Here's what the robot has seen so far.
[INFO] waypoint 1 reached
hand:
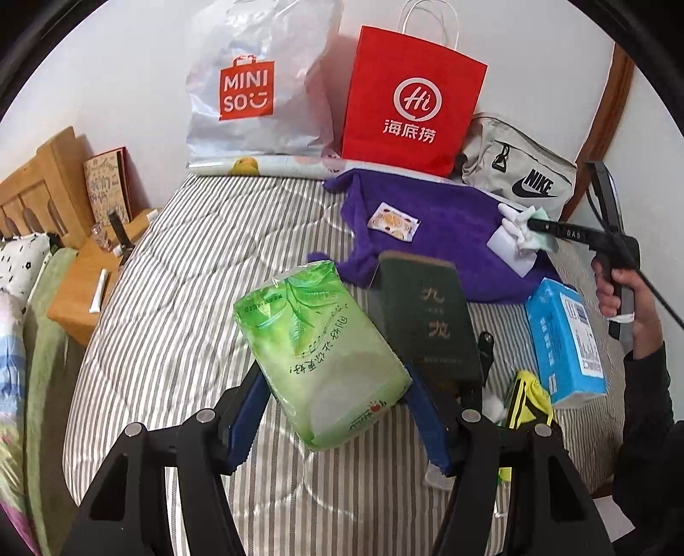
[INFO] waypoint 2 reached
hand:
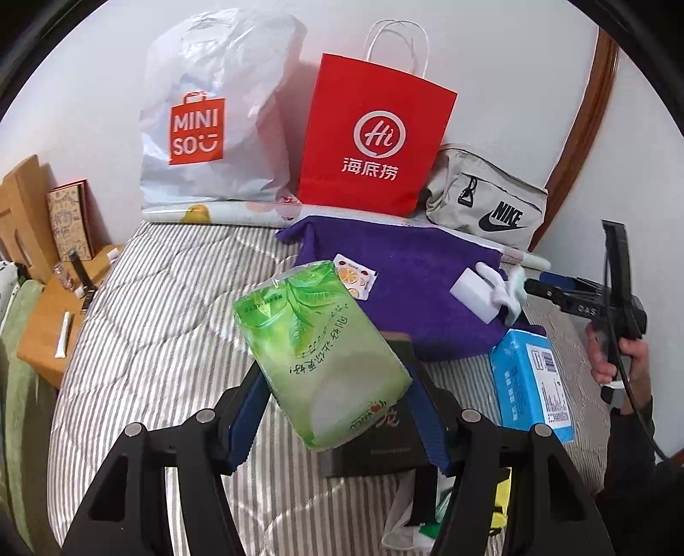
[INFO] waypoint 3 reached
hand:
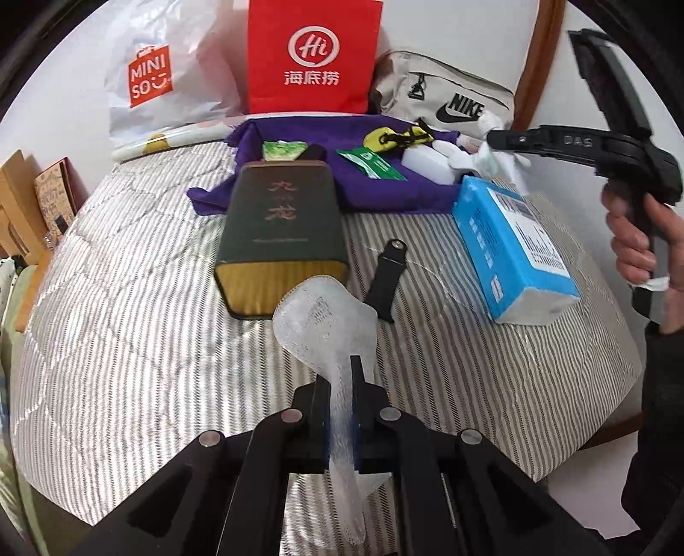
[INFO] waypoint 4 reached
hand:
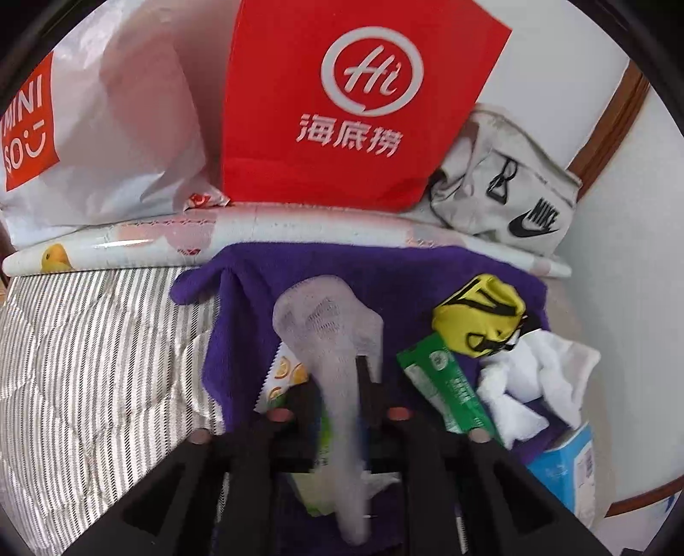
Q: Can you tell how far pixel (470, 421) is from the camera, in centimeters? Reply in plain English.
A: It's 17.5 centimeters away.
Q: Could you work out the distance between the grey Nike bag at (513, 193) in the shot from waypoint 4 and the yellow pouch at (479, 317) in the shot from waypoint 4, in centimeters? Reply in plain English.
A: About 20.5 centimeters.
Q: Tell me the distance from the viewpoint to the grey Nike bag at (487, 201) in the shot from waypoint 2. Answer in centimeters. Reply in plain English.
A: It's 43.7 centimeters away.
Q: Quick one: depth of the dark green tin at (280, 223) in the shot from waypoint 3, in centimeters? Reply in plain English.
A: It's about 15.1 centimeters away.
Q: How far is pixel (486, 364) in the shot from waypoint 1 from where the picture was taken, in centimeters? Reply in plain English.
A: Pixel (486, 364) in the shot from waypoint 1 sits about 24.3 centimeters away.
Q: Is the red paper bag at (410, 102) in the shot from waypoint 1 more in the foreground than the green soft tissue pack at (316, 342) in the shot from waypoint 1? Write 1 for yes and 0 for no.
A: 0
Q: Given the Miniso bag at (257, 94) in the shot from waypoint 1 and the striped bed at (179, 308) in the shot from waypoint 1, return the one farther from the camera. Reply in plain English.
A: I think the Miniso bag.
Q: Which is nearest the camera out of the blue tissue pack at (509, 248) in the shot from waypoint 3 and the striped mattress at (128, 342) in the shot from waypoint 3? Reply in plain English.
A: The striped mattress is nearer the lens.
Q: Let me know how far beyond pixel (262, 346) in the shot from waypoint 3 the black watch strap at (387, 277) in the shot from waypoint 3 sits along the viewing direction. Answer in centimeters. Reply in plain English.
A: About 4.6 centimeters.
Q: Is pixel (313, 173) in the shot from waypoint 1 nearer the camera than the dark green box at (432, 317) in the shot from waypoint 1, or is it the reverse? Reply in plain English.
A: The dark green box at (432, 317) in the shot from waypoint 1 is closest.
